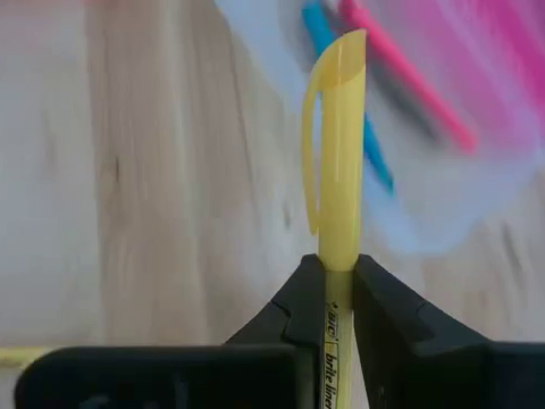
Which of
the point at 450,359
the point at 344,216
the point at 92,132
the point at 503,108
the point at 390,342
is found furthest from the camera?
the point at 503,108

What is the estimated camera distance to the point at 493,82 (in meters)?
0.233

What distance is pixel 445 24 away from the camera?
238 mm

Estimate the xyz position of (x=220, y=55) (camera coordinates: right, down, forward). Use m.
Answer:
(-0.030, -0.088, 0.220)

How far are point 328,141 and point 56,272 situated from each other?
5.51 inches

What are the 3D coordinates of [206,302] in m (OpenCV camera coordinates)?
(-0.032, 0.048, 0.183)

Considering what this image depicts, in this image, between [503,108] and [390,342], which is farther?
[503,108]

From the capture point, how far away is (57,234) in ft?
0.567

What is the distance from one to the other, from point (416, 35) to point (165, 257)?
224mm

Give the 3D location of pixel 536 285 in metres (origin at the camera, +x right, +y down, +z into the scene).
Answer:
(0.188, 0.058, 0.248)

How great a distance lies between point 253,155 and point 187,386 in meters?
0.179

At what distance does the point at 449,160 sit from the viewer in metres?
0.244

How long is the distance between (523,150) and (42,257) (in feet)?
0.933

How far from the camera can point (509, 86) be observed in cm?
23.1

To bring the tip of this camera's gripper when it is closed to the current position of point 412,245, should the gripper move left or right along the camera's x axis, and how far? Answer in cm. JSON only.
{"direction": "right", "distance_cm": 6.9}

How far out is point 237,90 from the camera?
21.7cm

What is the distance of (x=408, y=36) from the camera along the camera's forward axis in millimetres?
257

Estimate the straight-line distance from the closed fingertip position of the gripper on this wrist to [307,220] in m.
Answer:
0.102

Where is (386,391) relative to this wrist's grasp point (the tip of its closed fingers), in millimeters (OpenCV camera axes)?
(3, 15, -41)

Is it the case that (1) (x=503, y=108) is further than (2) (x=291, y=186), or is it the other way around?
(1) (x=503, y=108)

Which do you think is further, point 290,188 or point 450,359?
point 290,188

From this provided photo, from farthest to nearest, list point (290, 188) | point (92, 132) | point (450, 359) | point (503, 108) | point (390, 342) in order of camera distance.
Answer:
1. point (503, 108)
2. point (290, 188)
3. point (92, 132)
4. point (390, 342)
5. point (450, 359)

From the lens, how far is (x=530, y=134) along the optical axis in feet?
0.753

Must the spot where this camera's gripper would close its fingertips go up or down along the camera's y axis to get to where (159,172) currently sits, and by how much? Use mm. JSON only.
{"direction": "up", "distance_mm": 36}

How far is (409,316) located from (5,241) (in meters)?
0.172

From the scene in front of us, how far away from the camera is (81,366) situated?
37 mm
